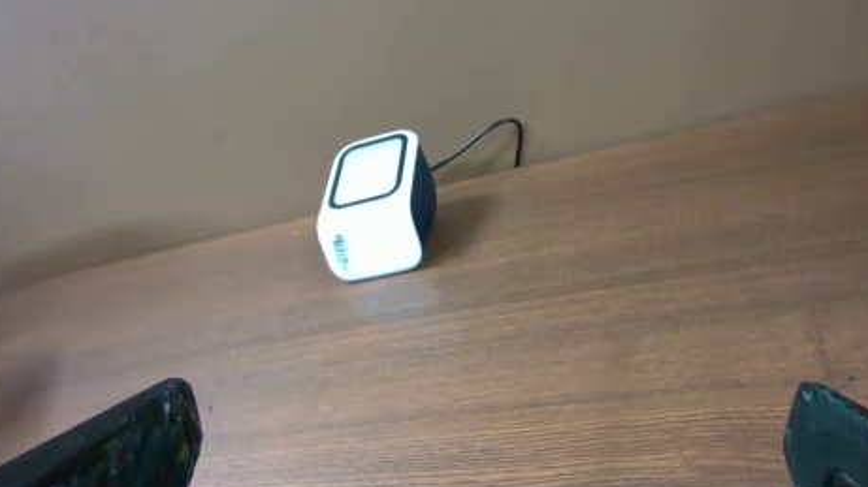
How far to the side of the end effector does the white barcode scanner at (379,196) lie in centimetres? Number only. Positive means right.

-10.0

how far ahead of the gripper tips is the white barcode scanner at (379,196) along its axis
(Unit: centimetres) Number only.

40.0

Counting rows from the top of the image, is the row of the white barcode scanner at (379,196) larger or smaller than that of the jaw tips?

smaller

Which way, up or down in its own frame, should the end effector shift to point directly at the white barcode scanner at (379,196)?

down

